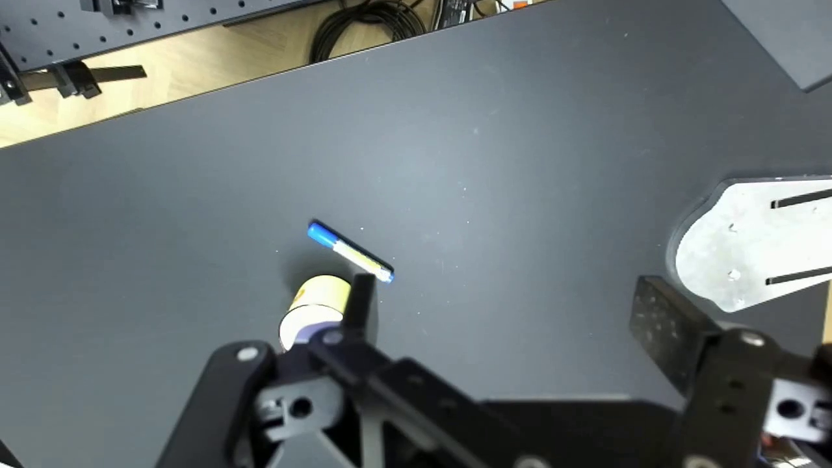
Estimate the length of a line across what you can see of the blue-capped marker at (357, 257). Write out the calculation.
True size ≈ 13.3 cm
Opposite edges: (308, 226), (392, 280)
Apparent size = √((392 − 308)² + (280 − 226)²) = 100 px
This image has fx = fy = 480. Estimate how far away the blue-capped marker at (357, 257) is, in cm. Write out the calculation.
Distance from the camera = focal length × true size / apparent size = 480 × 13.3 / 100 = 63.8 cm
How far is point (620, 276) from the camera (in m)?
0.667
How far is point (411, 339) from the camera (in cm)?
70.8
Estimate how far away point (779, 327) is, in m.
0.707
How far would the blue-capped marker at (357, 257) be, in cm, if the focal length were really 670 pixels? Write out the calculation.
Distance from the camera = focal length × true size / apparent size = 670 × 13.3 / 100 = 89.1 cm
